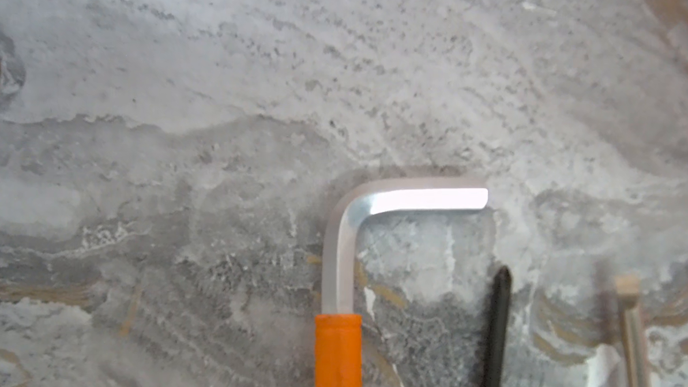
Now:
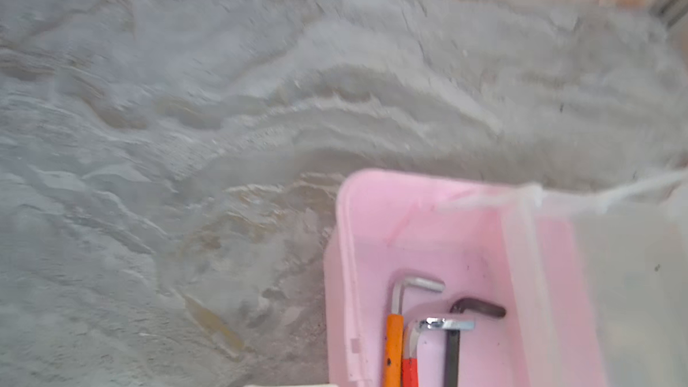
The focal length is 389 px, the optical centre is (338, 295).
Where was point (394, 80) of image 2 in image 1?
out of view
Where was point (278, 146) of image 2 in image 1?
out of view
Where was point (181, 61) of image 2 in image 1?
out of view
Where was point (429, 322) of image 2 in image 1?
out of view
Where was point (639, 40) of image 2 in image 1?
out of view
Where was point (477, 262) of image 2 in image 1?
out of view
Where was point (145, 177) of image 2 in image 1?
out of view
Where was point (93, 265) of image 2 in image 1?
out of view
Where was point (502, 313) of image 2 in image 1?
out of view
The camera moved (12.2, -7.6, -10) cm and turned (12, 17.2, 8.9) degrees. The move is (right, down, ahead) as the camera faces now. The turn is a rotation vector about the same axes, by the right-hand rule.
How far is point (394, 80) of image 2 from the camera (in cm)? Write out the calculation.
In image 1: out of view, so can't triangulate
Depth by eye ~ 34.1 cm
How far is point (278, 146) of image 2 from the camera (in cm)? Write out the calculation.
In image 1: out of view, so can't triangulate
Depth by eye ~ 29.1 cm
